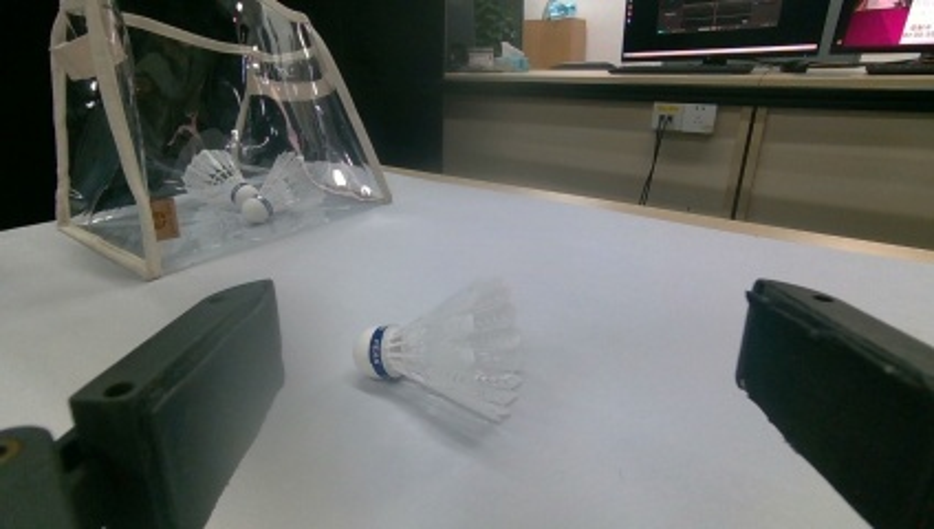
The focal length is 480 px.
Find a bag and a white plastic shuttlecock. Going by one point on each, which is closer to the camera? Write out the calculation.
Bag: pixel (214, 155), depth ≈ 40.3 cm
White plastic shuttlecock: pixel (287, 177), depth ≈ 45.0 cm
Compare the depths: 40.3 < 45.0
Closer to the camera: bag
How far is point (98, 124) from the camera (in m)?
0.376
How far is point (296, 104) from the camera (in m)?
0.451
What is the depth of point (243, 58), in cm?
41.4
